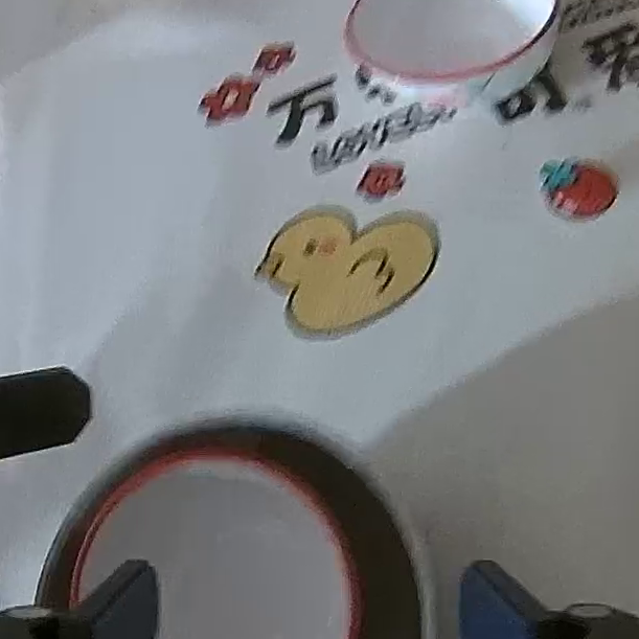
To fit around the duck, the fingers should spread 6.3 cm.
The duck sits 29.7 cm from the camera.
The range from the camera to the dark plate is 18.9 cm.
